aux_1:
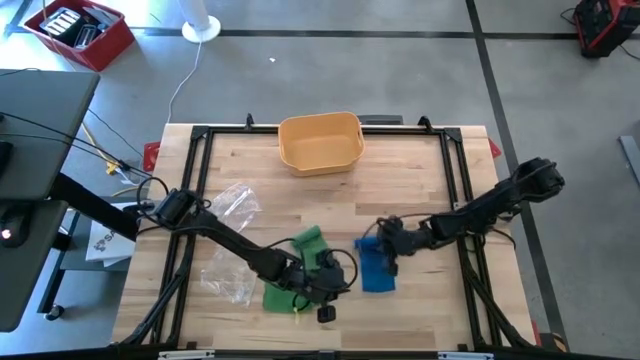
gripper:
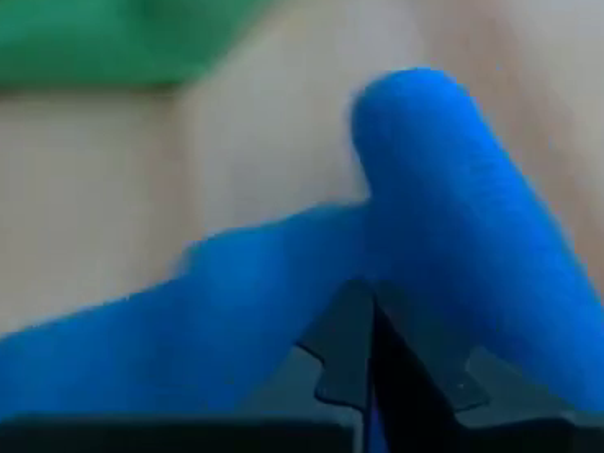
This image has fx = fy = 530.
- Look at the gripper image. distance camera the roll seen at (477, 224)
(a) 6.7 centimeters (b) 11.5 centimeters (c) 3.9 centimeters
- b
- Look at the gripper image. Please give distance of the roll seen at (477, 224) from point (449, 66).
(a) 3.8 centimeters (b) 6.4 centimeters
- b
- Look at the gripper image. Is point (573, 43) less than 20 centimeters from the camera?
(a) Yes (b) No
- a
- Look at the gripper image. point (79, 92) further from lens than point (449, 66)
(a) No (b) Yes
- b
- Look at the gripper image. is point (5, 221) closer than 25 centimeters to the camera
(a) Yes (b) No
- a
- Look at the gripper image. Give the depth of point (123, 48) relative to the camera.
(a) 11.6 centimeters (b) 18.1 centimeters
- b
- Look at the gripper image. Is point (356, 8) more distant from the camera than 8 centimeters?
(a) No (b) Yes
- b
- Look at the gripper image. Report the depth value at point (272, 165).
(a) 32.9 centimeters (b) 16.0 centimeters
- b
